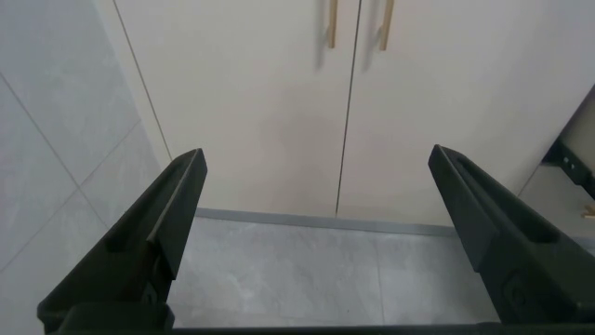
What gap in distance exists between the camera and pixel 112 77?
537mm

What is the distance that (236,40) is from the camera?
0.51 meters

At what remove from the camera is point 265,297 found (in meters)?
0.75

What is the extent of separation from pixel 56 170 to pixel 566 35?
0.81m

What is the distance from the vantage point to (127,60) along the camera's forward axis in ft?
1.76

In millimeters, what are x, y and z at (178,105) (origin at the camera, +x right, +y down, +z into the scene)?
(-238, -130, 596)

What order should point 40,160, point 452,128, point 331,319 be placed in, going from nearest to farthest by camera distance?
point 40,160
point 452,128
point 331,319

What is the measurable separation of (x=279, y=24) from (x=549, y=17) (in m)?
0.41

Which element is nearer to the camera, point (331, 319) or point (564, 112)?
point (564, 112)

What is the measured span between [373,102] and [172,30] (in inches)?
14.68

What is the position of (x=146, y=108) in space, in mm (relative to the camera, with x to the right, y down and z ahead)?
(-304, -126, 602)

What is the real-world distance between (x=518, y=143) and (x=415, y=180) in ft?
0.69

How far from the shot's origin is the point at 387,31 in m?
0.46

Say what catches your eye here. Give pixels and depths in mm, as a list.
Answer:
- cabinet doors (353, 93): 559 mm

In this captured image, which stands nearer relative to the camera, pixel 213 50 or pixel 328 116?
pixel 213 50

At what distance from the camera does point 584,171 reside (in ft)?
1.76

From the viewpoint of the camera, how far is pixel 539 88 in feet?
1.72

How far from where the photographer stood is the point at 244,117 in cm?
60.8
